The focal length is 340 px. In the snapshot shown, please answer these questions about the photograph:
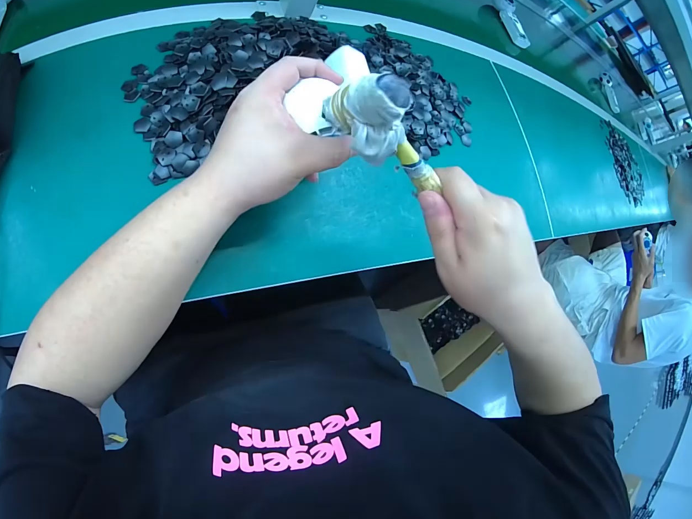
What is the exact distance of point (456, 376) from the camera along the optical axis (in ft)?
3.067

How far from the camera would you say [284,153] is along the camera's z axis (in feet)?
0.712

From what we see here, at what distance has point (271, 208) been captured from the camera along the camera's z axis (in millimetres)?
324

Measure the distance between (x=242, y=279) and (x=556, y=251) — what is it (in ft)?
3.727

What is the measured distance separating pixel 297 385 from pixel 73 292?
0.212m

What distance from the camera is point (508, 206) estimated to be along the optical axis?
21.5 cm

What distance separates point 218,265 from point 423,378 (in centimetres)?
73.8

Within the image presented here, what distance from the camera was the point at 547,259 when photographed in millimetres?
1075

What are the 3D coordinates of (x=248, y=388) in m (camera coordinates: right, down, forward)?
(-0.090, 0.123, 0.296)

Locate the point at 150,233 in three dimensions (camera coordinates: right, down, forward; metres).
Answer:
(-0.129, -0.020, 0.199)

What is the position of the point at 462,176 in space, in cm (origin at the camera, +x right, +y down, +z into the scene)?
(8.1, -5.7, 21.9)

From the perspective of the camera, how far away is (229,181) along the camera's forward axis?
8.50 inches

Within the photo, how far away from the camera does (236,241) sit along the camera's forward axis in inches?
12.08

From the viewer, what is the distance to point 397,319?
35.92 inches

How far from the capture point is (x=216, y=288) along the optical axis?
0.292 meters
